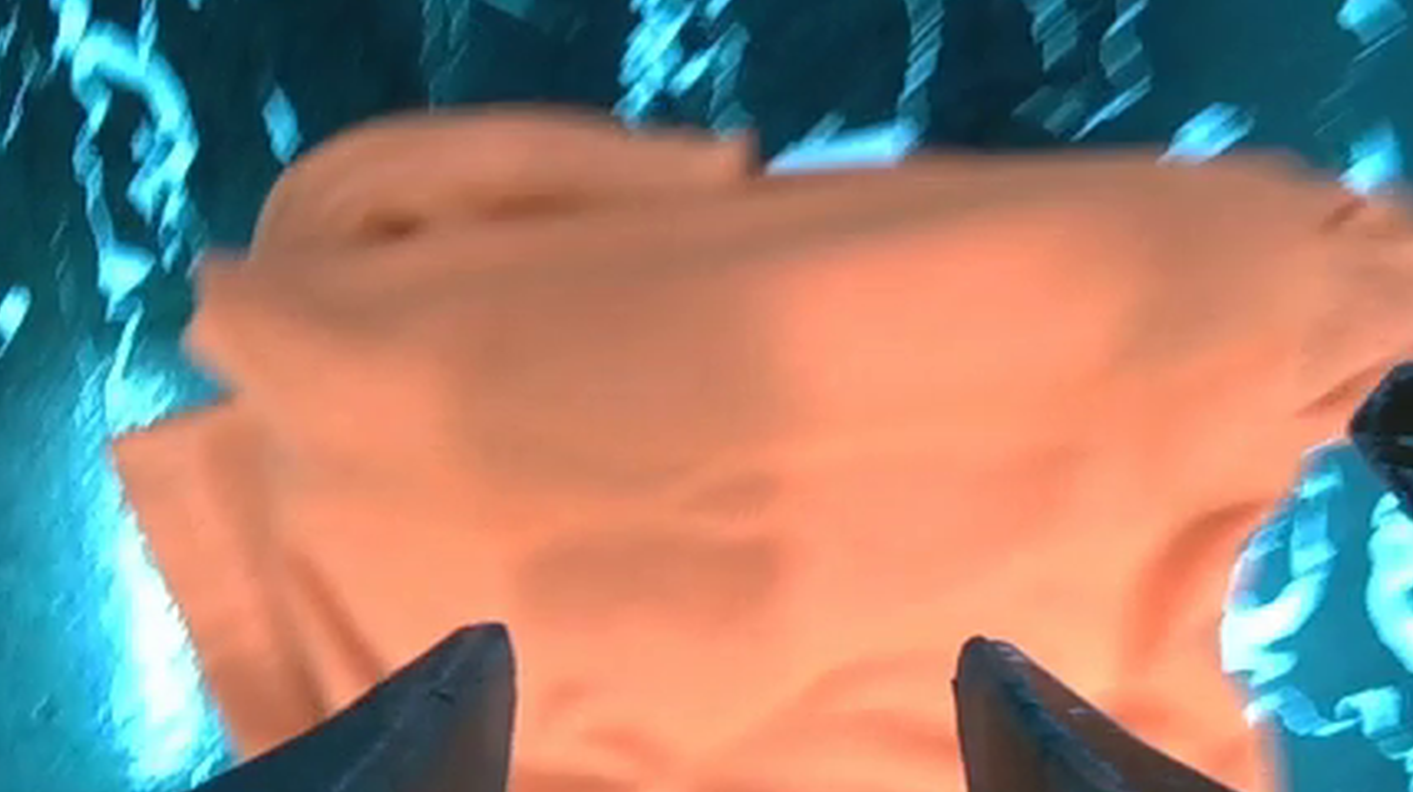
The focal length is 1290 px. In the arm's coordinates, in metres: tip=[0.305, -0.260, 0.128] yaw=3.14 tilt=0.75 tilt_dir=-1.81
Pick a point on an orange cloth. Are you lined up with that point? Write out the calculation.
Orange cloth: pixel (698, 483)
Spot straight below the gripper: (646, 563)
Offset right in the picture ≈ 0.008 m
Offset up in the picture ≈ 0.014 m
Picture right, in the arm's axes = (cos(yaw), sin(yaw)) = (cos(3.14), sin(3.14)) = (-1.000, 0.002)
Picture up, in the arm's axes = (-sin(yaw), cos(yaw)) = (-0.002, -1.000)
Move = offset right × picture right + offset up × picture up = 0.008 × (-1.000, 0.002) + 0.014 × (-0.002, -1.000) = (-0.008, -0.014) m
New position = tip + move = (0.305, -0.260) + (-0.008, -0.014) = (0.297, -0.274) m
Length of the move = √((-0.008)² + (-0.014)²) = 0.016 m
Lined up (within 0.02 m)? 0.016 < 0.02, so yes
